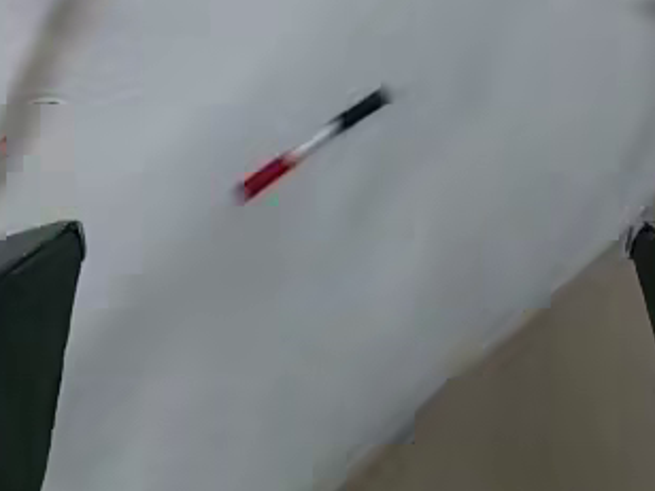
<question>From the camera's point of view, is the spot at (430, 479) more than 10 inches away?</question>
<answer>No</answer>
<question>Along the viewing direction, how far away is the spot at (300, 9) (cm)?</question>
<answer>17.6 centimeters</answer>
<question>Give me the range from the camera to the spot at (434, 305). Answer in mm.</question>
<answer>149 millimeters</answer>
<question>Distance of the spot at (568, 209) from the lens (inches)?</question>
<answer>6.1 inches</answer>
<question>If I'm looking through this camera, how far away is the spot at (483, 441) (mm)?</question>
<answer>140 millimeters</answer>
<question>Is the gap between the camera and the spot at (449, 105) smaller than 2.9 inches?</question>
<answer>No</answer>
